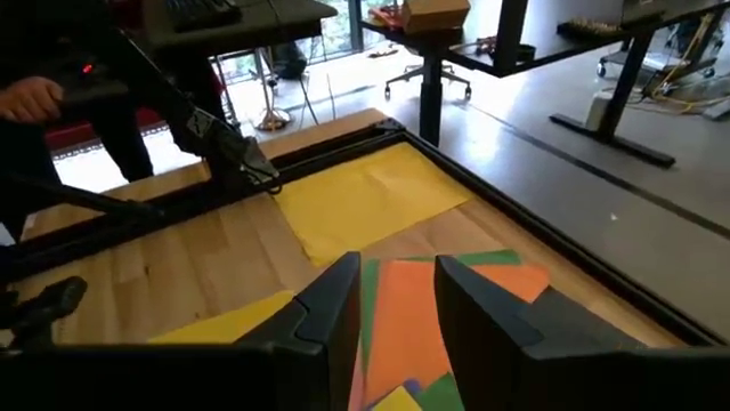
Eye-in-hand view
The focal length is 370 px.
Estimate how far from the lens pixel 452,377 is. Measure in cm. 40.0 cm
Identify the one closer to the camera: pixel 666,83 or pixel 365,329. Pixel 365,329
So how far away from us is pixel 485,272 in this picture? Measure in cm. 51.2 cm
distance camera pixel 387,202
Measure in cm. 64.7 cm
